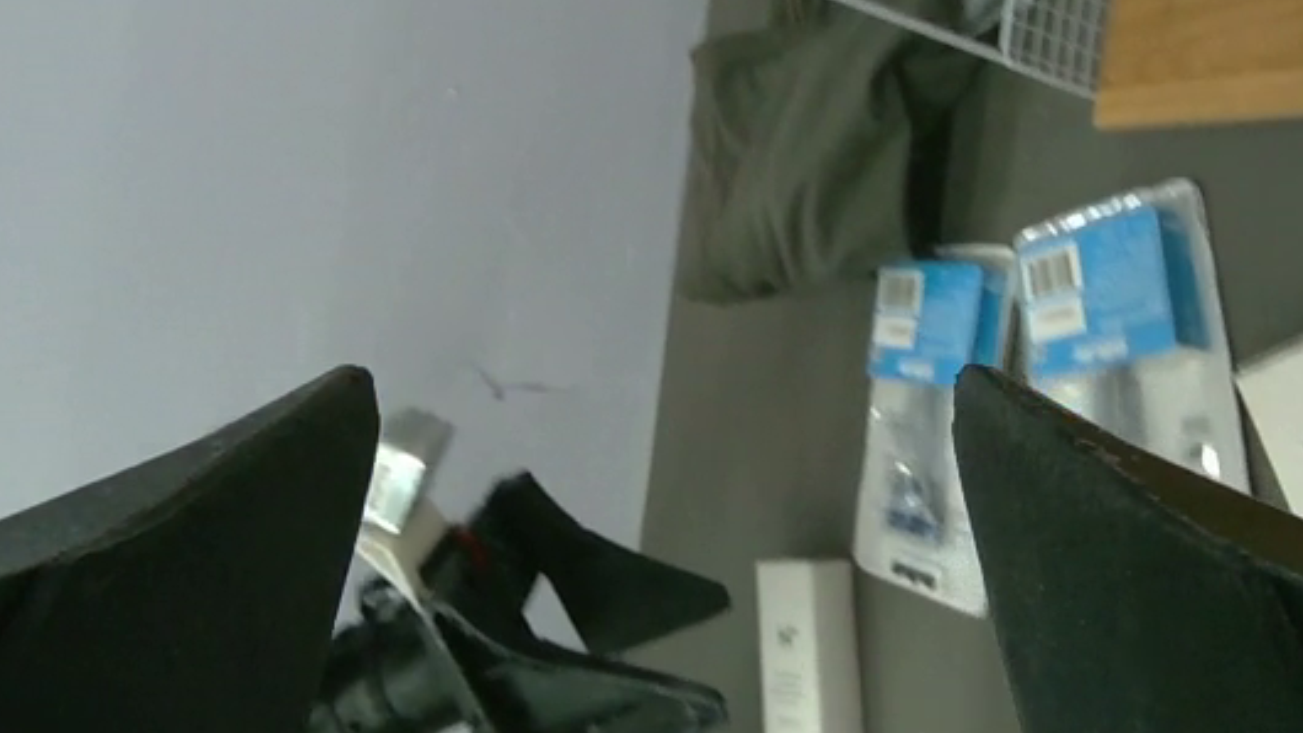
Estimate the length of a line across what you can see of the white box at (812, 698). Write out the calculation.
Physical size ~ 6.1 cm
Edges: (762, 701), (858, 696)
Apparent size = sqrt((858 - 762)**2 + (701 - 696)**2) = 96 px
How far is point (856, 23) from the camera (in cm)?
55.8
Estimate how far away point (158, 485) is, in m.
0.094
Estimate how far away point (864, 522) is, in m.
0.593
